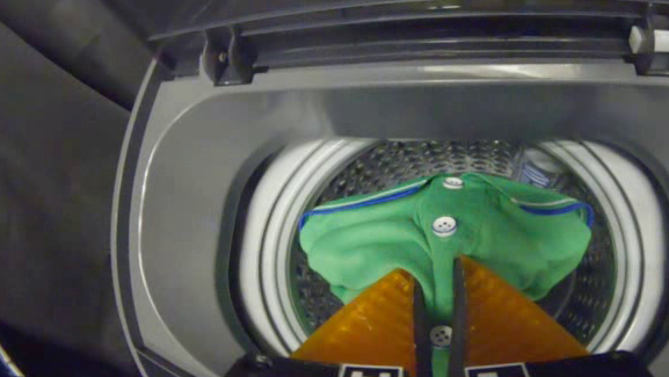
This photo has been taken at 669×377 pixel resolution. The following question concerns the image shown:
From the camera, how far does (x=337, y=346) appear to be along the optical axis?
99 millimetres

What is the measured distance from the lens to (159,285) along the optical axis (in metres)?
0.190

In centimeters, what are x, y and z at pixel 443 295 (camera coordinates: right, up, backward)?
(3.5, -4.5, -12.5)

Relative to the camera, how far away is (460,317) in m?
0.103

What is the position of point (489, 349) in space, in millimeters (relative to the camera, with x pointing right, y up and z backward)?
(37, -52, -86)

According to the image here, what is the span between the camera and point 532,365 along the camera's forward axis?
6.9cm

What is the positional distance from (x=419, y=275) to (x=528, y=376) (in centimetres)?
7.0

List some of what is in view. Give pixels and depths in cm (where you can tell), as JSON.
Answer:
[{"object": "washing machine drum", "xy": [619, 222]}, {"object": "green buttoned shirt", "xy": [445, 239], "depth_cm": 14.2}]

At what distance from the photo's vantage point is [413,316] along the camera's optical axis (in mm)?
109

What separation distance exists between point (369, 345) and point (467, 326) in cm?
2.9

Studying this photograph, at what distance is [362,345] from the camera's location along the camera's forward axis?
9.8 centimetres

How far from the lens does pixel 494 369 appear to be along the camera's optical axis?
0.072 m

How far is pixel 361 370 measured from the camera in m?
0.079
